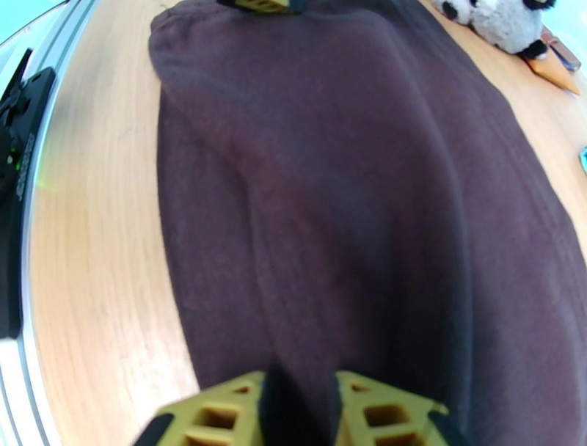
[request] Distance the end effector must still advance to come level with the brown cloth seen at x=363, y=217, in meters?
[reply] 0.047 meters
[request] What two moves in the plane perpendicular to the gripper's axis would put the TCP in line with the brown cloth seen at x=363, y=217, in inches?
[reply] 0.8 inches right and 1.4 inches up
